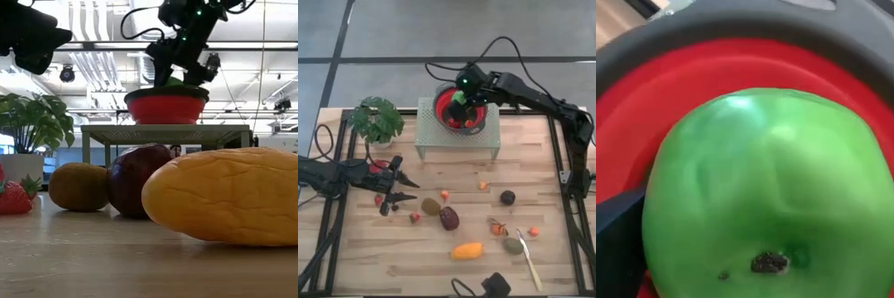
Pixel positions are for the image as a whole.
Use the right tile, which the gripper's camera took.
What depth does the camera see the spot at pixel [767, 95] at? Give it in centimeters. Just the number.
8
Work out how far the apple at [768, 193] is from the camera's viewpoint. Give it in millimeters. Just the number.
67
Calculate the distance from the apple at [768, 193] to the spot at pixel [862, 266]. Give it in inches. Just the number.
1
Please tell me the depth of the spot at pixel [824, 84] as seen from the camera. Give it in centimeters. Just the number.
16
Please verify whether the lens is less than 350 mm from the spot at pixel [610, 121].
Yes.
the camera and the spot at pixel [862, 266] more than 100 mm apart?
No.
